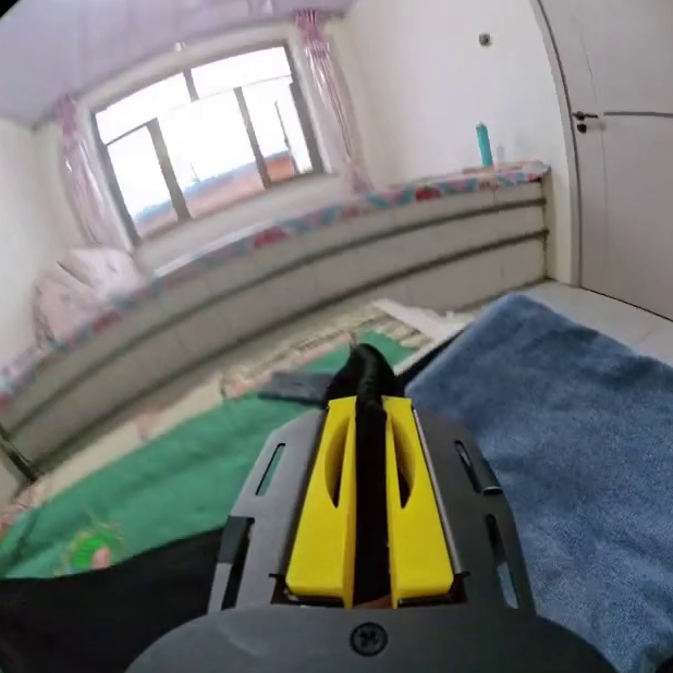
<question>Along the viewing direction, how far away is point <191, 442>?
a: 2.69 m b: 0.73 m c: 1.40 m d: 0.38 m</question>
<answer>b: 0.73 m</answer>
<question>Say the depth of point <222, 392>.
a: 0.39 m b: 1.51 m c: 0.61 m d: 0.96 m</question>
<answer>d: 0.96 m</answer>
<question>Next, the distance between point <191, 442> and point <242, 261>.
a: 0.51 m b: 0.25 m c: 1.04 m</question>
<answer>c: 1.04 m</answer>
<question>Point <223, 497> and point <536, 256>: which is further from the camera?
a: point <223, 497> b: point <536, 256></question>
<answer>b: point <536, 256></answer>
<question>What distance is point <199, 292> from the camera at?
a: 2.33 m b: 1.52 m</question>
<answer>b: 1.52 m</answer>
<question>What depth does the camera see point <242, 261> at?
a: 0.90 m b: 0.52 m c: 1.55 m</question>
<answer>c: 1.55 m</answer>
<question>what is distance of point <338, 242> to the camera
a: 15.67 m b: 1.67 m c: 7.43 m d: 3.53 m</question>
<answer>b: 1.67 m</answer>
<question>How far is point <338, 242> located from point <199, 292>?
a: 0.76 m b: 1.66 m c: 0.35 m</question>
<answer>a: 0.76 m</answer>
